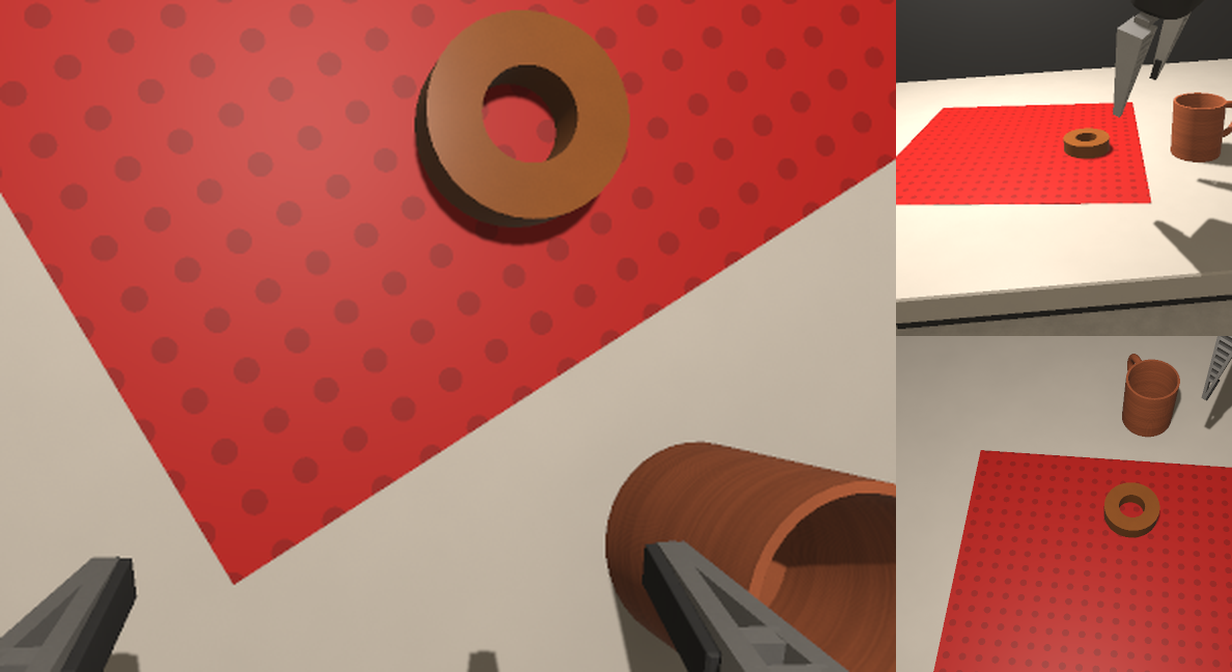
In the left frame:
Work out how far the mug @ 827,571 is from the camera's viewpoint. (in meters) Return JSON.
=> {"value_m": 0.263}
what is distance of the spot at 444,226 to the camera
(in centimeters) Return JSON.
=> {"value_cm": 25.7}
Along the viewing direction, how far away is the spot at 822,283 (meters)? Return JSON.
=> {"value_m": 0.291}
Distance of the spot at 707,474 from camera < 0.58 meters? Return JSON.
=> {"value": true}
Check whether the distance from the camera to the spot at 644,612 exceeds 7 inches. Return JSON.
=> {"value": true}
